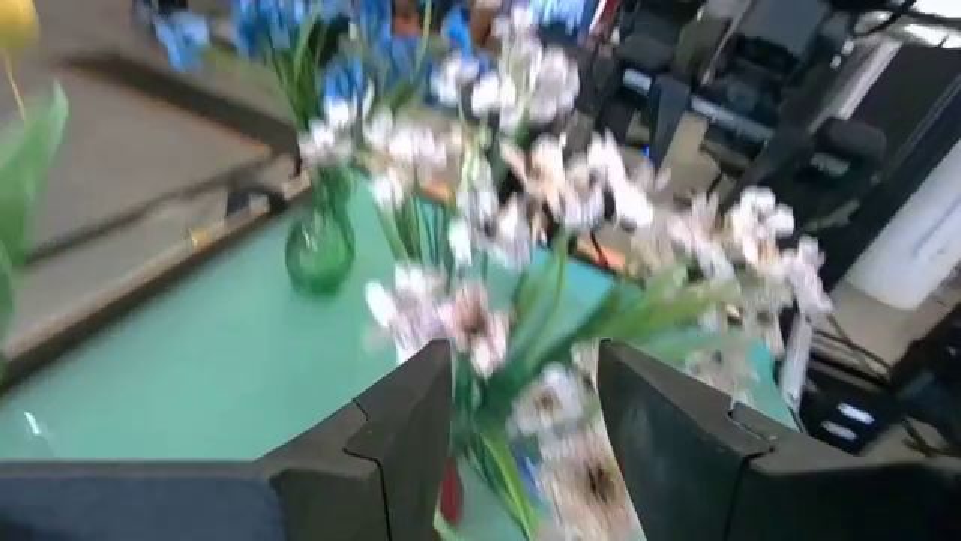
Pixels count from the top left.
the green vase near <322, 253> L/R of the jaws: Left
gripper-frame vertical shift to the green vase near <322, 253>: Down by 9.8 centimeters
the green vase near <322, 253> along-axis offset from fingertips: 39.2 centimeters
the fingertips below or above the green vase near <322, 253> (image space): Below
